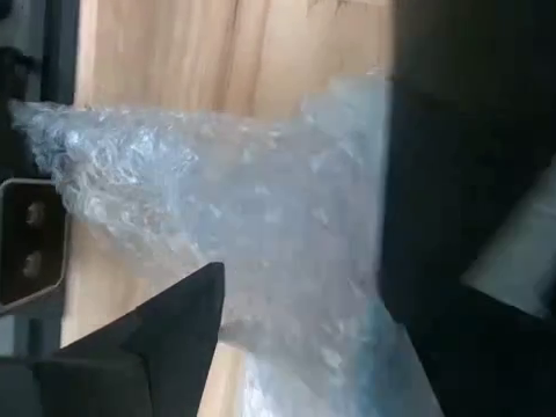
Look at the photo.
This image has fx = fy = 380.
(1) Compute the norm of the vector from the point at <122, 371> to the point at <177, 377>. [centimeters] Number only.
Solution: 2.2
(2) The point at <144, 322> — depth? [centimeters] Number only.
Solution: 6.7
(3) I need to know: is the point at <104, 386> over 1.9cm from the camera? Reply YES or NO.
Solution: YES
